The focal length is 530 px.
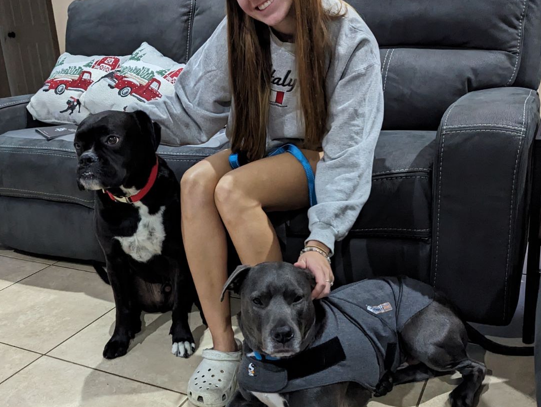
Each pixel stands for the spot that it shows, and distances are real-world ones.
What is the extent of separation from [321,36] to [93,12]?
167 centimetres

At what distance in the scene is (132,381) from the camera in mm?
1447

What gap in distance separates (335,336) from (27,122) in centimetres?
194

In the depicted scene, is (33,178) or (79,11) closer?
(33,178)

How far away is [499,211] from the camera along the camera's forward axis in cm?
136

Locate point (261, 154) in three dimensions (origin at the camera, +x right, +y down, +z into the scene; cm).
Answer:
(-3, -14, 152)

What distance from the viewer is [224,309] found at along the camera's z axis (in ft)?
4.68

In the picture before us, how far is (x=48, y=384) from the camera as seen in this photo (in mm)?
1447

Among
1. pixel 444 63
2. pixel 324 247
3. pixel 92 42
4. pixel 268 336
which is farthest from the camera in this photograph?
pixel 92 42

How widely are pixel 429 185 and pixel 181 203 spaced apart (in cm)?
67

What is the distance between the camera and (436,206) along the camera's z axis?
4.72ft

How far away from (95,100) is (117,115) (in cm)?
84

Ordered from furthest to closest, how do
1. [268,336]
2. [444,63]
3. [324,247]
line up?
[444,63]
[324,247]
[268,336]

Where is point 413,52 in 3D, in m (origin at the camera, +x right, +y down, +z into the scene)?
(0.52, -0.55, 1.96)

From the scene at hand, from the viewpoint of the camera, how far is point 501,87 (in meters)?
1.83

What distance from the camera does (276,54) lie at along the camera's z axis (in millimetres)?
1464

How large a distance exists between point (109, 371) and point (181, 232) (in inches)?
17.3

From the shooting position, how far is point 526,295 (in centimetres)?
153

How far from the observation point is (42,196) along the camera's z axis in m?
2.05

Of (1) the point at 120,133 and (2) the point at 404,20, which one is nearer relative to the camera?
(1) the point at 120,133

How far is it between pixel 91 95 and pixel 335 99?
1253 millimetres

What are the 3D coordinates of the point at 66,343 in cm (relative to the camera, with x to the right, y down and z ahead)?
(-64, 44, 164)

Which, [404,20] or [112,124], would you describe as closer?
[112,124]
